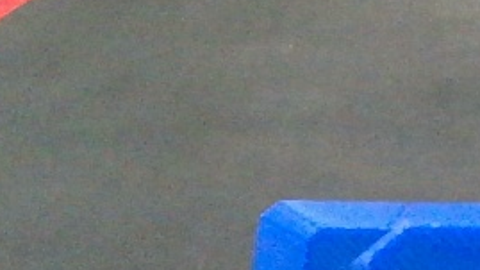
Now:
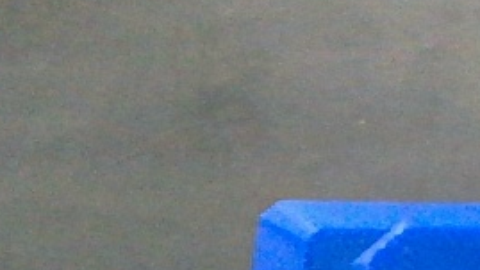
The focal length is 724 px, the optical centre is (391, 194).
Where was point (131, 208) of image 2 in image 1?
[386, 181]
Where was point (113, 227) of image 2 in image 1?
[373, 197]
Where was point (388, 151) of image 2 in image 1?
out of view
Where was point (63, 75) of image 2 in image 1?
[309, 58]
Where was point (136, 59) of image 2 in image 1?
[370, 48]
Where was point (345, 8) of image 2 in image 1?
out of view
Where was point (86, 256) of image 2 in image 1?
hidden
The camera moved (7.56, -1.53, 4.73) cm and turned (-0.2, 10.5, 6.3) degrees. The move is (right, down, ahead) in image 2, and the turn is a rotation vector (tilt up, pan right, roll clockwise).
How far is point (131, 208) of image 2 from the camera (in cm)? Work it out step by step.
Same point in image 1: (386, 181)
Lens distortion: small
Corrected for the turn = (386, 181) rotated by (0.2, -10.5, -6.3) degrees = (250, 186)
Parallax in x = 250 - 131 = 119 px
Pixels from centre = 250 - 391 = -141 px
Depth = (focal length * move right - pixels from centre * move ahead) / parallax = (724 * 7.56 - (-141) * 4.73) / 119 = (5473.44 - (-666.93)) / 119 = 6140.37 / 119 = 51.6 cm
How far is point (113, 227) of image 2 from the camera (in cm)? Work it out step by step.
Same point in image 1: (373, 197)
Lens distortion: small
Corrected for the turn = (373, 197) rotated by (0.2, -10.5, -6.3) degrees = (239, 204)
Parallax in x = 239 - 113 = 126 px
Pixels from centre = 239 - 391 = -152 px
Depth = (focal length * move right - pixels from centre * move ahead) / parallax = (724 * 7.56 - (-152) * 4.73) / 126 = (5473.44 - (-718.96)) / 126 = 6192.4 / 126 = 49.1 cm
